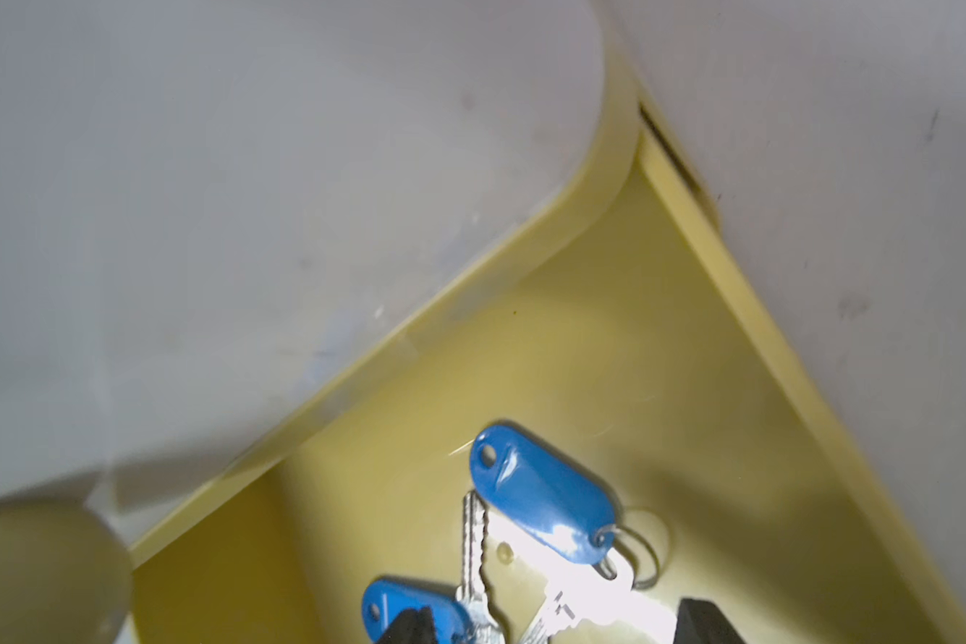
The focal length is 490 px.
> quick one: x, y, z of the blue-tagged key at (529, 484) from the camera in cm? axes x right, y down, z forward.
(0.8, 4.0, 14.0)
